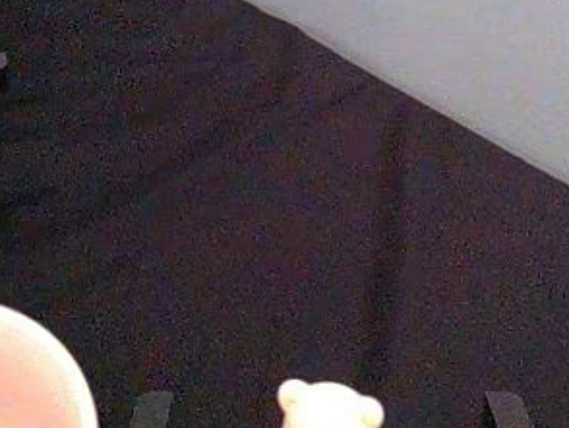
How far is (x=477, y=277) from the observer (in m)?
0.378

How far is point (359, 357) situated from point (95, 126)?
8.60 inches

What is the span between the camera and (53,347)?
0.851 ft

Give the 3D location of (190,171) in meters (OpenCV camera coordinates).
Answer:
(-0.053, -0.024, 0.430)

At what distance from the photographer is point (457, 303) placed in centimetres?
36.7

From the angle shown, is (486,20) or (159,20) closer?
(486,20)

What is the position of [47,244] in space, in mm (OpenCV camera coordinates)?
(-120, 15, 388)

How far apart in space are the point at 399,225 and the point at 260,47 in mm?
187

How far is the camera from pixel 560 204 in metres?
0.417

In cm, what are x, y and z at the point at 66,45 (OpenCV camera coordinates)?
(-15.0, -11.6, 52.0)

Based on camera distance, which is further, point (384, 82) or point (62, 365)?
point (384, 82)

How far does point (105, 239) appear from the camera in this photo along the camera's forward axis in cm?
39.2

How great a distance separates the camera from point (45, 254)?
384 millimetres

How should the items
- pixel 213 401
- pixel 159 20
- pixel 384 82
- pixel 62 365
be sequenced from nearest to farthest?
1. pixel 62 365
2. pixel 213 401
3. pixel 384 82
4. pixel 159 20

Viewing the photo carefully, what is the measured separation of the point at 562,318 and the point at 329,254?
0.115m

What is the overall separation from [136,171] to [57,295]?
9.3 cm

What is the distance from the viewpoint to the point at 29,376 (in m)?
0.270

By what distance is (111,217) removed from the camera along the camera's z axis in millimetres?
403

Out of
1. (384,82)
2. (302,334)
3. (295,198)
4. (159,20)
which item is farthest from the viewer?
(159,20)

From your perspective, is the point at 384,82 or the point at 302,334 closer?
the point at 302,334

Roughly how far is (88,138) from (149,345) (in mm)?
156

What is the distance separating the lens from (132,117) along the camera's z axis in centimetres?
46.4

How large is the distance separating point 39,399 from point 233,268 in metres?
0.131
